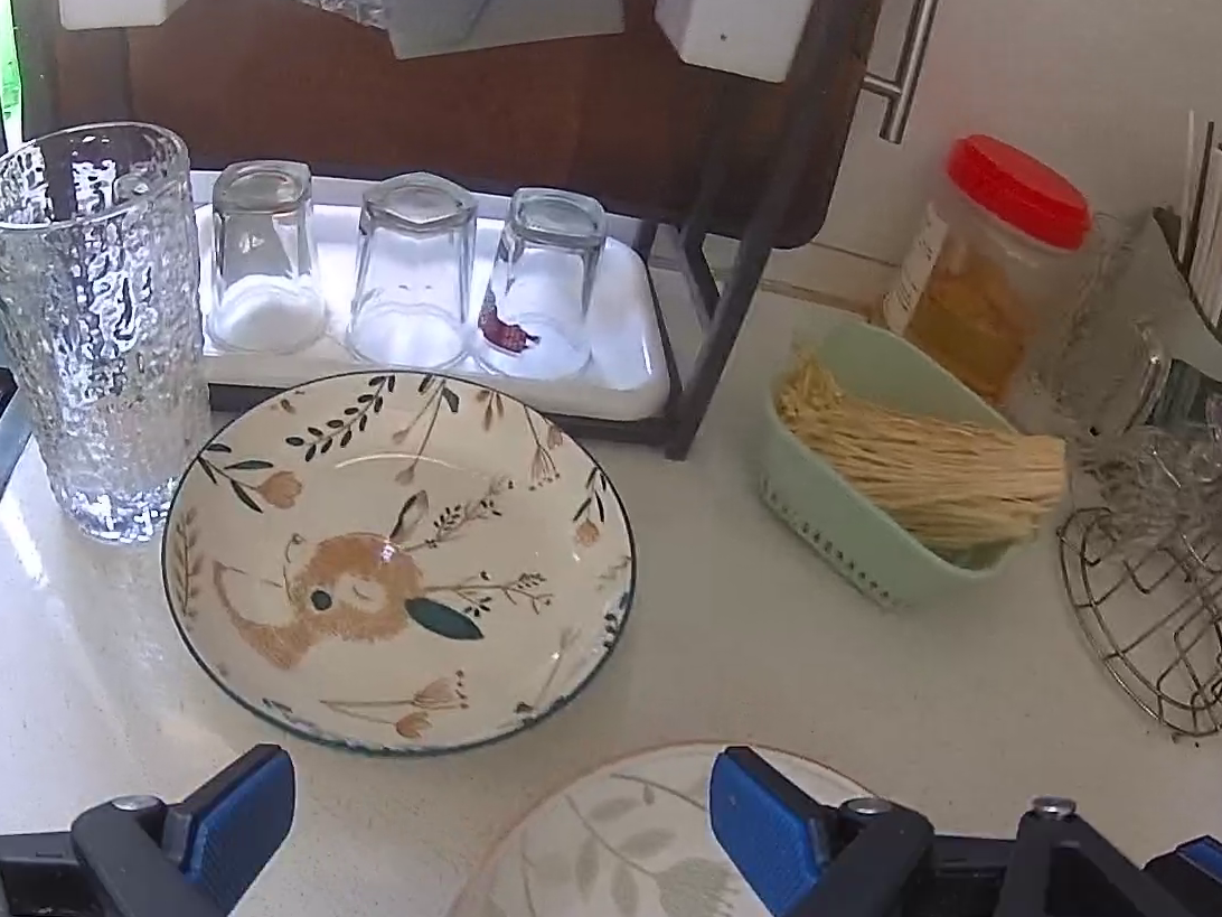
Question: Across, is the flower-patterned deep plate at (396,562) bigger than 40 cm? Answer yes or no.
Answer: No

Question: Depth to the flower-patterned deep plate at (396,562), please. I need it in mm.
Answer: Approx. 335 mm

